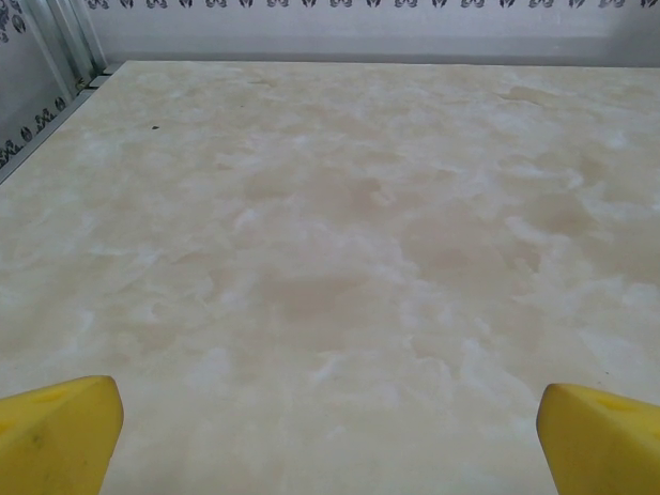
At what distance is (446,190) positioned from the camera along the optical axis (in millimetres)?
261

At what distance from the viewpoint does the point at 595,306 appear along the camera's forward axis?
198 mm

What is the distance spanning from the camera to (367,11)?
387 millimetres

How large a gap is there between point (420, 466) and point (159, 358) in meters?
0.118

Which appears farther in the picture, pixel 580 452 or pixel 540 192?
pixel 540 192

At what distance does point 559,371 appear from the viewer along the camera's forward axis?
0.578 ft

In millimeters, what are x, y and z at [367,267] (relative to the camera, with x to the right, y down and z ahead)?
(19, 11, 219)

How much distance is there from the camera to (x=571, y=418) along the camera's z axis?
0.269 ft

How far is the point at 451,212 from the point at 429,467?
5.62 inches

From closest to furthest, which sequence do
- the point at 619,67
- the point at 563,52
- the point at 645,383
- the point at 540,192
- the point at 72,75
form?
the point at 645,383 < the point at 540,192 < the point at 619,67 < the point at 563,52 < the point at 72,75

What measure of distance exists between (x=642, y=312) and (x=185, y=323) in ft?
0.702

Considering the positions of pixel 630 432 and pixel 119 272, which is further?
pixel 119 272

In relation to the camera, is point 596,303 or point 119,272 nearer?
point 596,303

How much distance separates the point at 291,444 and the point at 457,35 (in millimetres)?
384

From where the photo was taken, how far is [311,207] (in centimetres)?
25.4

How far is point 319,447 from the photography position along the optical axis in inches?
6.22

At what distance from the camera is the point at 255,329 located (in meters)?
0.195

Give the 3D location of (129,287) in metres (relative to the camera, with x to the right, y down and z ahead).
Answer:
(-0.104, 0.020, 0.216)

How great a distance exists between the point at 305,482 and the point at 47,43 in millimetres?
467

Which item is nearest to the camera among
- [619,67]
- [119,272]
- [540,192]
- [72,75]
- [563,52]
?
[119,272]

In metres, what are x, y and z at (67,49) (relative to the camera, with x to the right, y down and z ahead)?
(-0.267, -0.201, 0.421)

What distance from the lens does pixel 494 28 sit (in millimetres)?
386

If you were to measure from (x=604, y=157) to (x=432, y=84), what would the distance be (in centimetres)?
14.7
